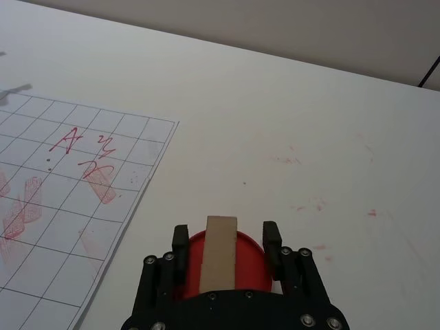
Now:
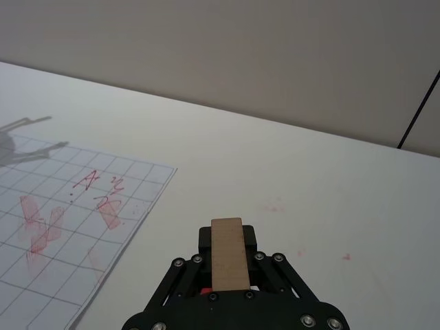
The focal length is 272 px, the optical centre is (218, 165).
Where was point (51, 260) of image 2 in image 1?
[33, 247]
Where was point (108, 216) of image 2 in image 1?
[99, 186]
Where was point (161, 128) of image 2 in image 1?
[154, 71]
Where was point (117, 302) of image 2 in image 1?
[124, 297]
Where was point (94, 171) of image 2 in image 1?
[74, 129]
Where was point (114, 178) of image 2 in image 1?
[101, 137]
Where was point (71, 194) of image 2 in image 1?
[48, 159]
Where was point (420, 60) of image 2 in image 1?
out of view
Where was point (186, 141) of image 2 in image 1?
[186, 86]
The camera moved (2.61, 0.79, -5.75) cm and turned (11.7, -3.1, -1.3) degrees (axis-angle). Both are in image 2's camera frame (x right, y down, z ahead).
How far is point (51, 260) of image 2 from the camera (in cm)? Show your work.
Same point in image 1: (33, 247)
Lens distortion: small
Without the rotation = (33, 247) rotated by (-11.7, 3.1, 1.3) degrees = (37, 304)
Parallax in y = 304 - 260 = 44 px
Pixels from centre = 304 - 165 = 139 px
Depth = (focal length · move down - pixels from centre · move ahead) / parallax = (272 · 0.79 - 139 · (-5.75)) / 44 = (214.88 - (-799.25)) / 44 = 1014.13 / 44 = 23.0 cm
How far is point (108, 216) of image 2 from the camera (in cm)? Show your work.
Same point in image 1: (99, 186)
Lens distortion: small
Without the rotation = (99, 186) rotated by (-11.7, 3.1, 1.3) degrees = (111, 240)
Parallax in y = 240 - 216 = 24 px
Pixels from centre = 240 - 165 = 75 px
Depth = (focal length · move down - pixels from centre · move ahead) / parallax = (272 · 0.79 - 75 · (-5.75)) / 24 = (214.88 - (-431.25)) / 24 = 646.13 / 24 = 26.9 cm
